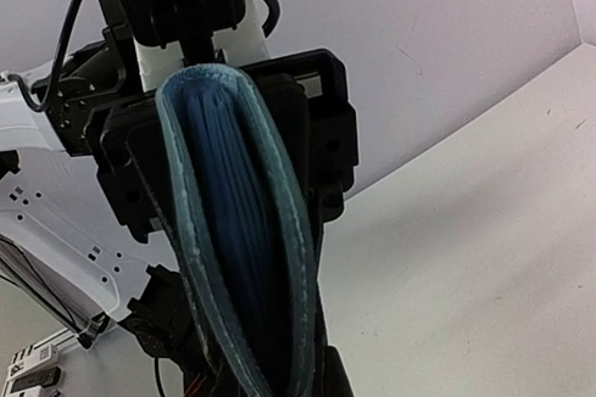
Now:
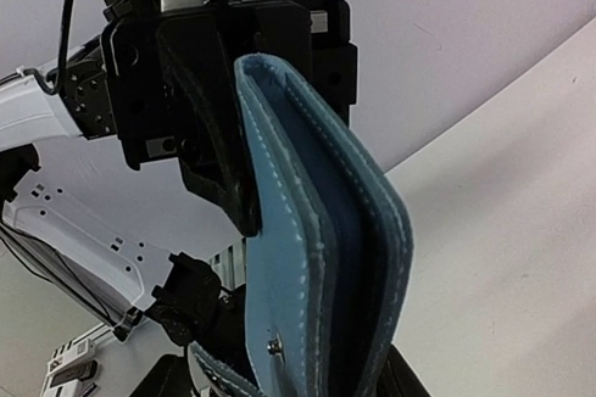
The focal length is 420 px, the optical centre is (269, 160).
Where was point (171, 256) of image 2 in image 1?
[148, 268]
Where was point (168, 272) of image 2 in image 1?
[145, 284]
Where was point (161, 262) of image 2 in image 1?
[138, 274]
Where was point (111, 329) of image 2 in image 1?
[75, 335]
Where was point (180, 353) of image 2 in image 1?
[152, 363]
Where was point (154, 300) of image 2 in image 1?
[129, 312]
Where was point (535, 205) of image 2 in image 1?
[510, 230]
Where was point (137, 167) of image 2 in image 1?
moved
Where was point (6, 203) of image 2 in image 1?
out of view
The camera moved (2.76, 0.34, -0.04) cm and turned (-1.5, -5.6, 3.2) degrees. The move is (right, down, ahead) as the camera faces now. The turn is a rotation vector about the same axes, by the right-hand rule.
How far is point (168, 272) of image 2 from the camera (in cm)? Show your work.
Same point in image 1: (145, 284)
Lens distortion: too large to triangulate
Depth ≈ 45.1 cm
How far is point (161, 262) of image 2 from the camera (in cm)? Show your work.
Same point in image 1: (138, 274)
Lens distortion: too large to triangulate
Depth ≈ 45.2 cm
